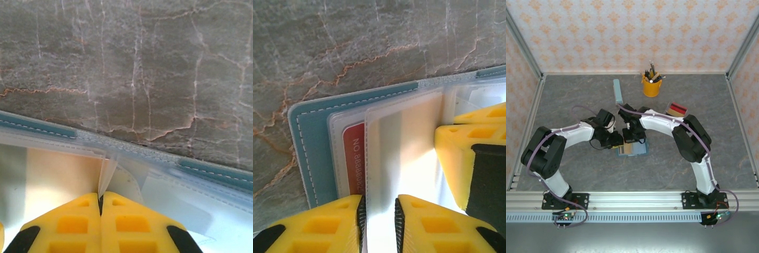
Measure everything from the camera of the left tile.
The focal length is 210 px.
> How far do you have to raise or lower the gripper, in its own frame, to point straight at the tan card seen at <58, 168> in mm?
15 millimeters up.
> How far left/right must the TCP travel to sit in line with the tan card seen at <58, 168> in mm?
20 millimeters left.
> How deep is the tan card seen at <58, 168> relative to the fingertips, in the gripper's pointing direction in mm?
5 millimeters.
